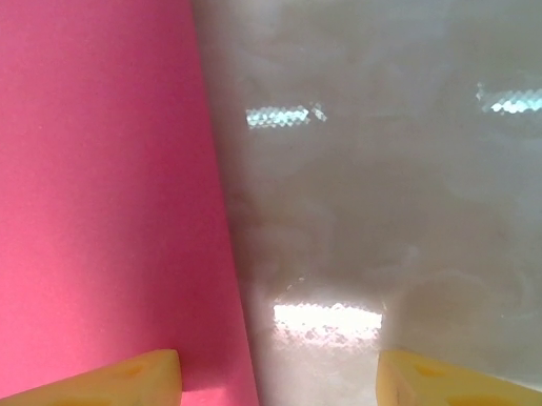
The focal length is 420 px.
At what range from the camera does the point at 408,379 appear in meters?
0.073

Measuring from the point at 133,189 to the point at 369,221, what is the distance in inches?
1.97

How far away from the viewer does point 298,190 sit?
0.301 ft

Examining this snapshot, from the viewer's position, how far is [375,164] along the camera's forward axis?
3.37 inches

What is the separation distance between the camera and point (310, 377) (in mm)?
106

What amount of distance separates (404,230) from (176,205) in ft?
0.158

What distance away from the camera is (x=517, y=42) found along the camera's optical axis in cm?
7.3

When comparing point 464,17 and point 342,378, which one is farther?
point 342,378

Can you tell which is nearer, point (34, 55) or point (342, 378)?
point (34, 55)

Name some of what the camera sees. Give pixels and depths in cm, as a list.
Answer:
- paper (66, 167): 8.6 cm

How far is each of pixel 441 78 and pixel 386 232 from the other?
0.033 m

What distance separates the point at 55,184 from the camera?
8.8cm

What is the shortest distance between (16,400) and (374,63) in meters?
0.087

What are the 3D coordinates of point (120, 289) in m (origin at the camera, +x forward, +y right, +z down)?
(0.091, -0.033, 0.019)

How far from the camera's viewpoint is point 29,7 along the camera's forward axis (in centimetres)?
7.8

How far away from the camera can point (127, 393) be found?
0.225ft

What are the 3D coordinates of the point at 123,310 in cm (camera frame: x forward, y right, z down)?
(9.2, -3.3, 2.4)
